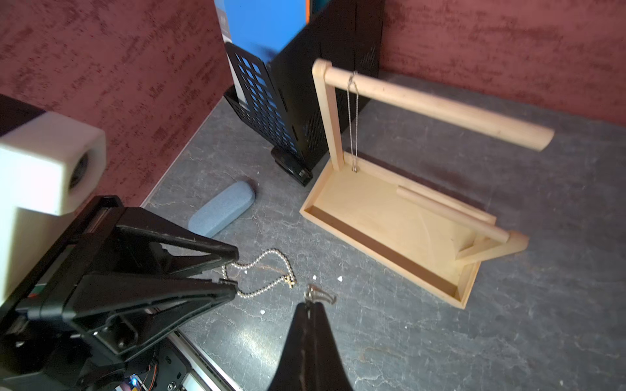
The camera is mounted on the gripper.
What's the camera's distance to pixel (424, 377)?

33.8 centimeters

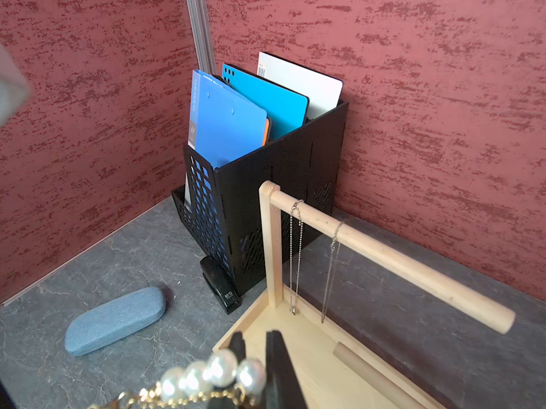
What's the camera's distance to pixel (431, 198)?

50.5 centimeters

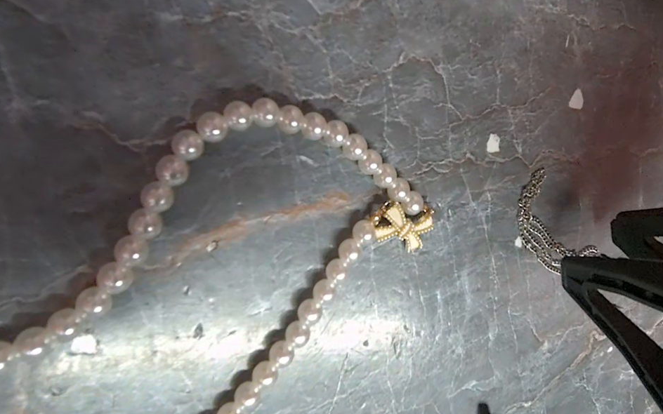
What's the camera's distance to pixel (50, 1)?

12.2 centimeters

